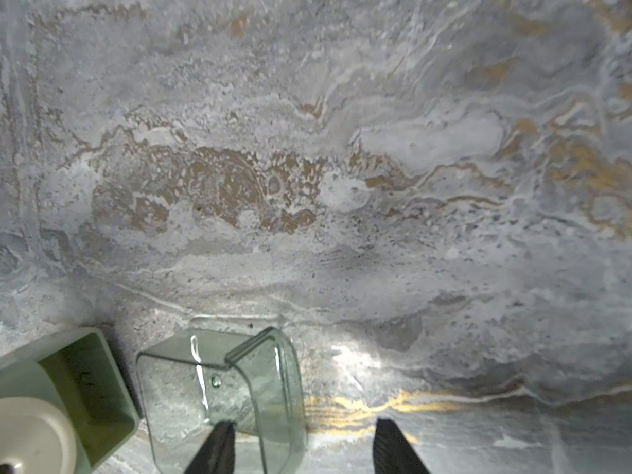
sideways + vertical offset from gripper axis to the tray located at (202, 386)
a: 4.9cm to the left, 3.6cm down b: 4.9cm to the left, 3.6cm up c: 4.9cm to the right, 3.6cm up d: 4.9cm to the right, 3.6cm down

a: 4.9cm to the left, 3.6cm down

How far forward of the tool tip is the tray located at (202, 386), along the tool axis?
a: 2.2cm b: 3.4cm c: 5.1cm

c: 5.1cm

